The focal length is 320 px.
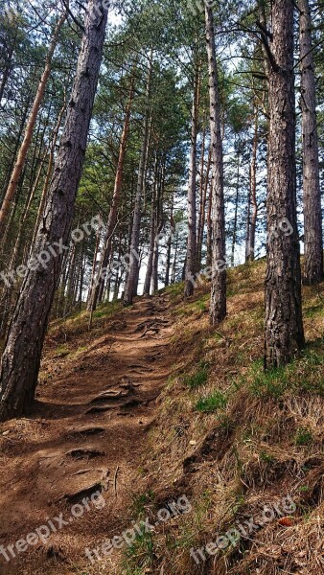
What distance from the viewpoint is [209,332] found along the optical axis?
23.2ft

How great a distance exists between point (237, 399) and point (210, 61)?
8975 millimetres

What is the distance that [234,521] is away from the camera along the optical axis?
240 cm

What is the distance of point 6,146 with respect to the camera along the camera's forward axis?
1550cm

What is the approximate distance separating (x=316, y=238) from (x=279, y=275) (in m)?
4.46

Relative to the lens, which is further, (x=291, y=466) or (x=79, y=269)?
(x=79, y=269)

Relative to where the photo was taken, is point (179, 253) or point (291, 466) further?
point (179, 253)

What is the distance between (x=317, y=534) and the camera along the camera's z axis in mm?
2043

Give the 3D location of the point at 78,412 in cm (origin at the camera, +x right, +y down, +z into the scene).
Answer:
(-136, 202, 516)

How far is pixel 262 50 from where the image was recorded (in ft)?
27.4

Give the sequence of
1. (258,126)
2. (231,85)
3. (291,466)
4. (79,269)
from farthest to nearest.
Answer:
(79,269) > (258,126) > (231,85) > (291,466)

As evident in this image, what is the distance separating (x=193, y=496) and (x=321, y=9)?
40.3ft

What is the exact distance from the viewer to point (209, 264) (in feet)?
67.0

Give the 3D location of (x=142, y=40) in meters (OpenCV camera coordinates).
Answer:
(-0.79, -9.95, 12.88)

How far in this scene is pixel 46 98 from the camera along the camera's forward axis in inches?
549

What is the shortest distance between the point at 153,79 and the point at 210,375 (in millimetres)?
14343

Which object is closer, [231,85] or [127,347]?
[127,347]

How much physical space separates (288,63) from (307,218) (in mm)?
4294

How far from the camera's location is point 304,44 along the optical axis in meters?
8.43

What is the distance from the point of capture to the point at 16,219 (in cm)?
2012

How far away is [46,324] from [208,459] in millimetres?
3268

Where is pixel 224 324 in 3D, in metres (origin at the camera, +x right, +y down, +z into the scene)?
(1.34, 0.79, 6.80)

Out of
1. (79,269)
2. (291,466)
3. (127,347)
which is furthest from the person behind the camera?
(79,269)
